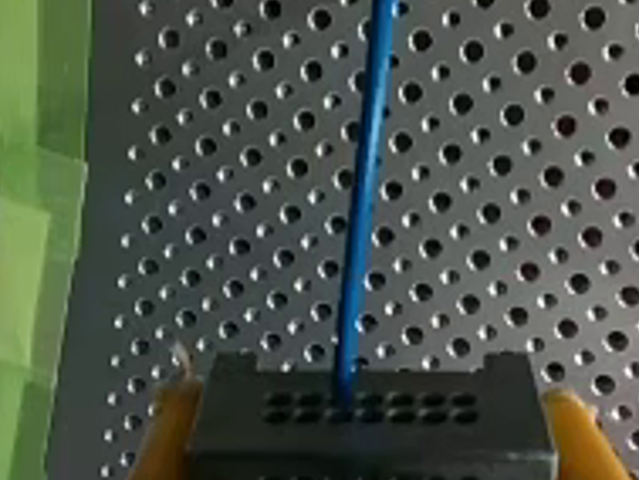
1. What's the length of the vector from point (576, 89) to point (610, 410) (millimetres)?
Roughly 133 mm.
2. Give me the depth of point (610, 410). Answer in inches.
Roughly 16 in.
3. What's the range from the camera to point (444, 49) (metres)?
Roughly 0.38 m.
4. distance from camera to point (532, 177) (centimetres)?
Roughly 39 cm.
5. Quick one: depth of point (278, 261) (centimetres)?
Roughly 43 cm.
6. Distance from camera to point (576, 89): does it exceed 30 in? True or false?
False.
